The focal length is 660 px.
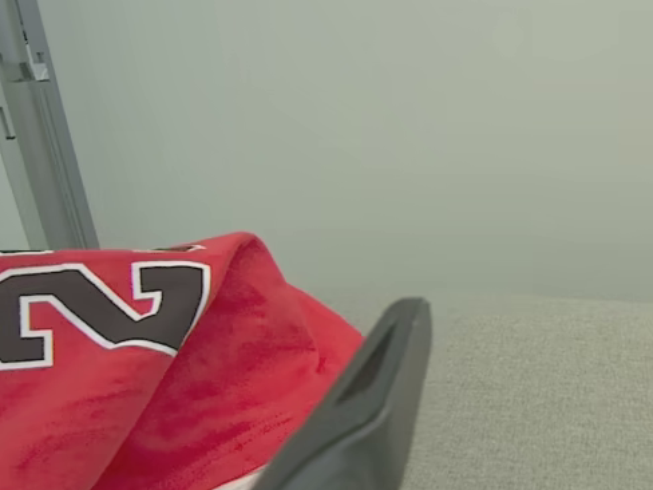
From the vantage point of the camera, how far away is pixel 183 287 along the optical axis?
0.286 metres

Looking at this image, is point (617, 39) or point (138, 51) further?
point (138, 51)

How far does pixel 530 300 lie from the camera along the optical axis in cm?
48.5

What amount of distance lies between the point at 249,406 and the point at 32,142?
25.53 inches

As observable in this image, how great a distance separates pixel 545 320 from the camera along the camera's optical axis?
0.442m

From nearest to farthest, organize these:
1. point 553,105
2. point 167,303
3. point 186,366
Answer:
point 167,303 < point 186,366 < point 553,105

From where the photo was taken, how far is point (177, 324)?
0.277 meters

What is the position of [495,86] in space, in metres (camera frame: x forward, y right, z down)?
(0.716, 0.183, -0.177)

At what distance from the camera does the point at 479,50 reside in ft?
2.324

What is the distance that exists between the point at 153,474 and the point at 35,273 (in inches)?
3.53

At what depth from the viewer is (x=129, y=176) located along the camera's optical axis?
3.076 feet

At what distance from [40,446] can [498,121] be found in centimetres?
60.1

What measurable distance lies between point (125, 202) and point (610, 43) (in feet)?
2.106

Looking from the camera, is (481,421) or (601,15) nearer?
(481,421)

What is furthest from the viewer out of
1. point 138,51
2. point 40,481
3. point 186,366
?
point 138,51

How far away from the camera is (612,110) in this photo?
0.673 m

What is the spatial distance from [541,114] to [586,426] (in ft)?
1.534

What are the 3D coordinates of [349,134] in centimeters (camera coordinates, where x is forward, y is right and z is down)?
(80.3, 3.0, -12.9)

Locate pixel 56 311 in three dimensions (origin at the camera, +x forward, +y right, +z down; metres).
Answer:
(0.281, -0.097, 0.026)

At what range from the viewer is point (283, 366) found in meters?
0.337

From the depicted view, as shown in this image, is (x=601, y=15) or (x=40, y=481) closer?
(x=40, y=481)

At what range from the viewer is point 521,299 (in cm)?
49.3

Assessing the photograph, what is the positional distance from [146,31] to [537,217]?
49.7 centimetres
